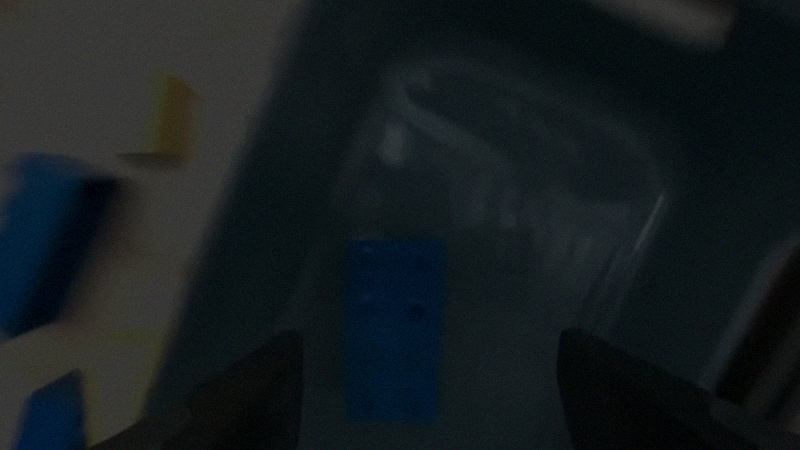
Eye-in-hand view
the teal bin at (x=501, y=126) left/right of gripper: right
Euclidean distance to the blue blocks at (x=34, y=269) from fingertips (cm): 14
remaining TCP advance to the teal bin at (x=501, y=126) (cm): 11
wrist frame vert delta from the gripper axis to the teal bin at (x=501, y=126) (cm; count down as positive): -3
